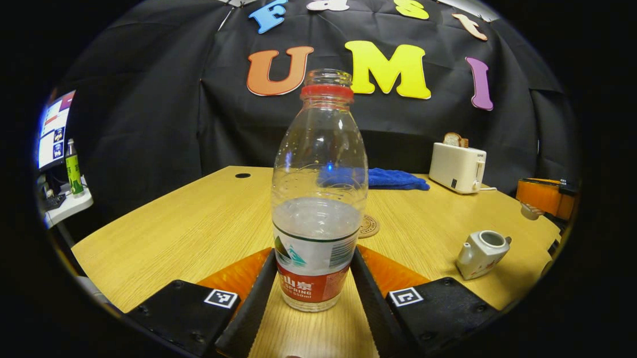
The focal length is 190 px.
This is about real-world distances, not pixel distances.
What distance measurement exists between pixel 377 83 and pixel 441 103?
0.31m

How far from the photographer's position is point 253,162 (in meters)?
0.72

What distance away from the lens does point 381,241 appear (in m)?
0.25

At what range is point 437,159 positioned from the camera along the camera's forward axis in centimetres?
52.4

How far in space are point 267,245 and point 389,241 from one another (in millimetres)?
176

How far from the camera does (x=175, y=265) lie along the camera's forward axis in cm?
15.2

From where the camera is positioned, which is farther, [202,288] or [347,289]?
[347,289]

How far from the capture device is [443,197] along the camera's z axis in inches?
16.14

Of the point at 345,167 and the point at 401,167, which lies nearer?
the point at 345,167

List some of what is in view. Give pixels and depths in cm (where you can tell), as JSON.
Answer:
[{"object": "open teapot", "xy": [482, 253]}, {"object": "table", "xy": [179, 234], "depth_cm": 21.6}, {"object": "coaster", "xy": [367, 226], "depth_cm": 29.0}, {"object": "water bottle", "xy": [319, 195]}]

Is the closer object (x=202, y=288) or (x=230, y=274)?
(x=202, y=288)

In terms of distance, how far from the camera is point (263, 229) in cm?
27.1

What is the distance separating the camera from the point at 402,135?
0.65 m

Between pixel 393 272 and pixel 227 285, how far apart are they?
0.10 m

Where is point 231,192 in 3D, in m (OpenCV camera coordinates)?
(-0.216, 0.039, 0.417)

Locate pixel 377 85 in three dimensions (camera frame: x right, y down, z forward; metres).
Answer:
(0.234, -0.414, 0.606)

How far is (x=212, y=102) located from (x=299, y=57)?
432 millimetres

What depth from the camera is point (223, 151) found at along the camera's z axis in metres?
0.71
